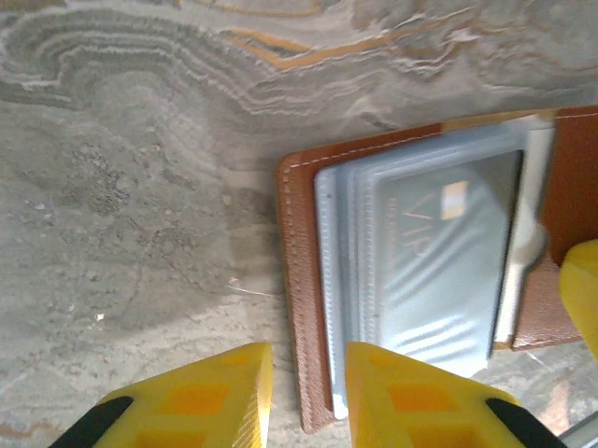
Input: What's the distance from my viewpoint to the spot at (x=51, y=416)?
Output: 3.8 inches
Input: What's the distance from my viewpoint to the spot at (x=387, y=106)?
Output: 4.2 inches
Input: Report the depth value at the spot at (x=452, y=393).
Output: 2.5 inches
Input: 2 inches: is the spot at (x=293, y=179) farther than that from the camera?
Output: Yes
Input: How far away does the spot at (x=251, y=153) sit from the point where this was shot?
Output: 3.7 inches
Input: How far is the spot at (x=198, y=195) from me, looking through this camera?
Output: 3.7 inches
